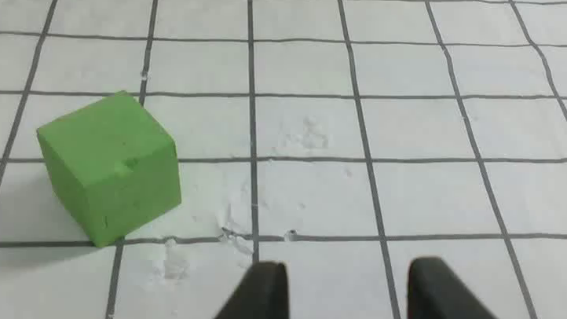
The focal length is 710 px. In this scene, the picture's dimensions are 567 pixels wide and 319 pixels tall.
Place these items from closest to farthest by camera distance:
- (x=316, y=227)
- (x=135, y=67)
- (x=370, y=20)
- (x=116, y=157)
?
(x=116, y=157), (x=316, y=227), (x=135, y=67), (x=370, y=20)

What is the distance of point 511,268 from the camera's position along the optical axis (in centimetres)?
25.7

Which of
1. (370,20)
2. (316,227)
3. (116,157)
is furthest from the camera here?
(370,20)

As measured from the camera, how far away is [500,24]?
360 mm

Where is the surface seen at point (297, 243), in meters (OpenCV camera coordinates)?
(0.005, 0.031, 0.260)

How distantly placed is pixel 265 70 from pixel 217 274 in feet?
0.367

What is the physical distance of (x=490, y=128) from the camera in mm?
306

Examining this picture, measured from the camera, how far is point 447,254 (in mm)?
259

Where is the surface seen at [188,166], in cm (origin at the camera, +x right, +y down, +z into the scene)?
(-3.8, 0.3, 28.4)

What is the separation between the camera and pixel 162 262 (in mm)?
253

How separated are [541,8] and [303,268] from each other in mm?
213

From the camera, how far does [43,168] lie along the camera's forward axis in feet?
0.922

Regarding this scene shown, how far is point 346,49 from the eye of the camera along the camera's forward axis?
339 millimetres

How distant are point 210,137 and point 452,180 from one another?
10.0 centimetres

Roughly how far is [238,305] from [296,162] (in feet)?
0.619

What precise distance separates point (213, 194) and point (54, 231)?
58 mm

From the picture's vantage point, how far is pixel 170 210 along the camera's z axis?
0.267m

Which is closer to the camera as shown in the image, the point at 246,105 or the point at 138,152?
the point at 138,152

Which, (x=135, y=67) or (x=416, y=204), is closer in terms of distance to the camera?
(x=416, y=204)

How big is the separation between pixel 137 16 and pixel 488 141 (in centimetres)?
17.7

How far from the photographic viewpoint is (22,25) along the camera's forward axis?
0.341 meters

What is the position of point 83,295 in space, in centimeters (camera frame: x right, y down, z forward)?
(-6.6, 4.5, 24.3)

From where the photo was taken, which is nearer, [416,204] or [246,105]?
[416,204]
